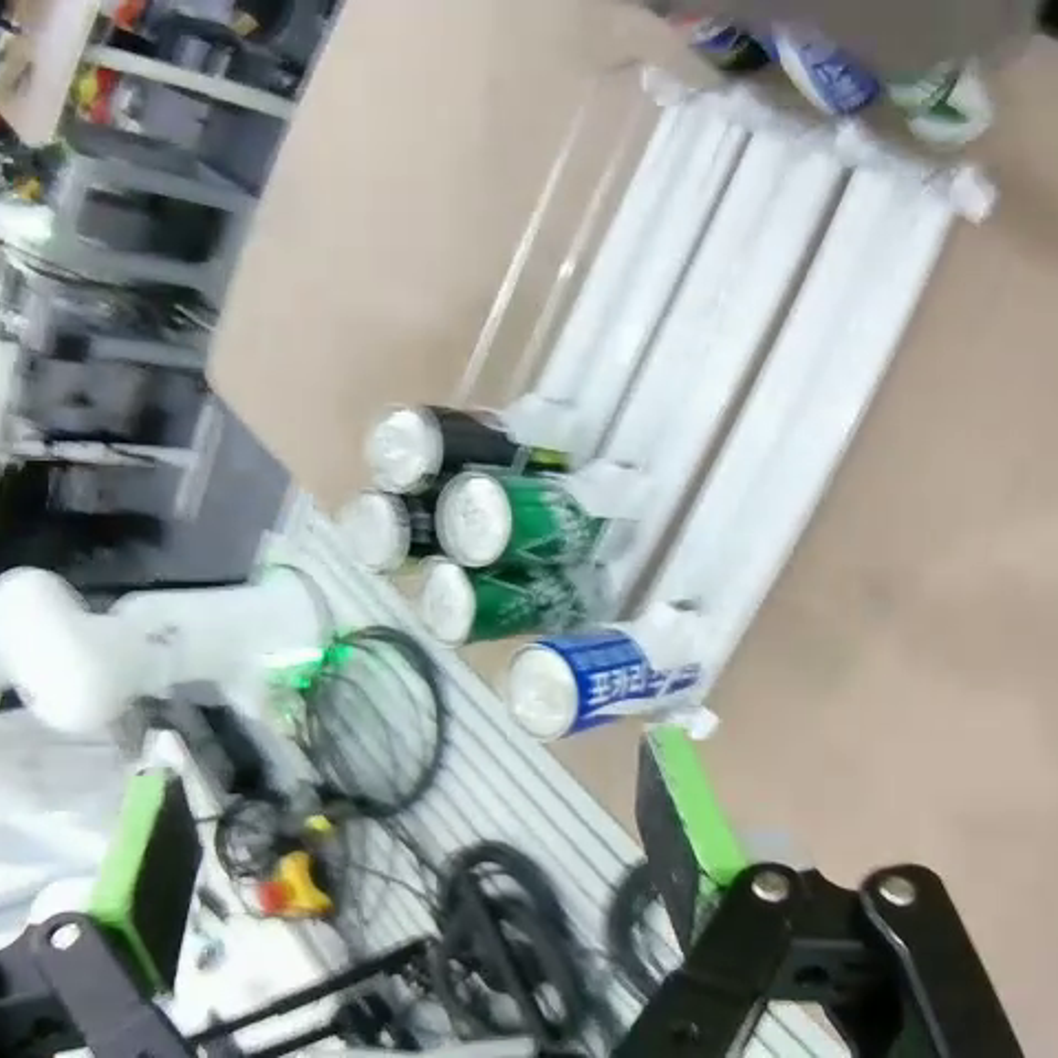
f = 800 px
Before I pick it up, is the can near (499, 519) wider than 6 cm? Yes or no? no
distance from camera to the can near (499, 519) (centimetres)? ~43 cm
